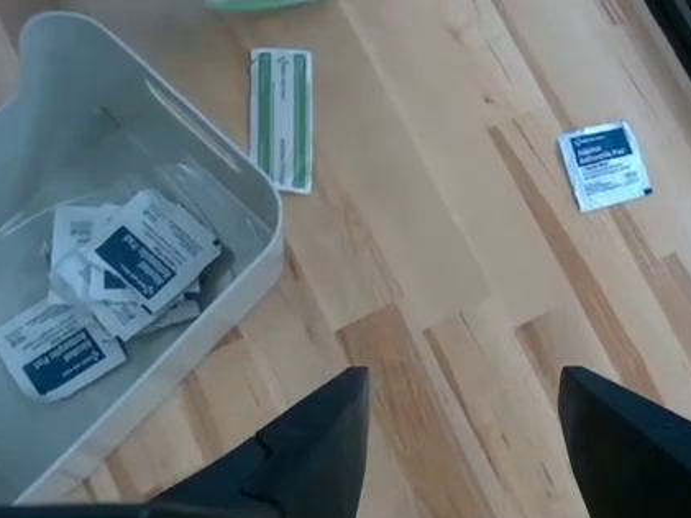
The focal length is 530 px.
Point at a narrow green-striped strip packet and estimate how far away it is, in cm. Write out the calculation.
Pixel: (283, 66)
Edges: (250, 120), (312, 120)
Size in the image = 312 - 250 = 62 px
True size ≈ 3.5 cm
Distance from the camera = focal length * true size / size in the image = 530 * 3.5 / 62 = 29.9 cm
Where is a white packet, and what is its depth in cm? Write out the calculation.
Pixel: (155, 245)
Edges: (115, 214), (190, 282)
Size in the image = sqrt((190 - 115)^2 + (282 - 214)^2) = 101 px
True size ≈ 5.3 cm
Distance from the camera = focal length * true size / size in the image = 530 * 5.3 / 101 = 27.8 cm
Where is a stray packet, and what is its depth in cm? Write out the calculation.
Pixel: (606, 172)
Edges: (592, 126), (616, 203)
Size in the image = sqrt((616 - 592)^2 + (203 - 126)^2) = 81 px
True size ≈ 5.0 cm
Distance from the camera = focal length * true size / size in the image = 530 * 5.0 / 81 = 32.7 cm
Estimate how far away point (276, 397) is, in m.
0.28
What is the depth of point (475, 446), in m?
0.29
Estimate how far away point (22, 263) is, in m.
0.28
